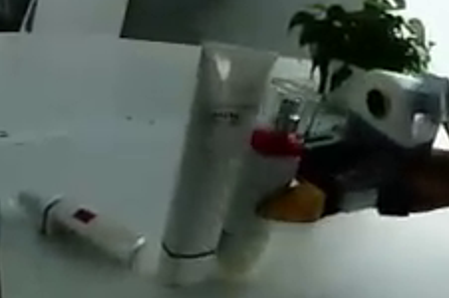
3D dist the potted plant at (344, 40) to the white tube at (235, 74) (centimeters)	81
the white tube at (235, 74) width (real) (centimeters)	4
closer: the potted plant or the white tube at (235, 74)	white tube
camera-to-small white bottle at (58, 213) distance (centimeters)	32
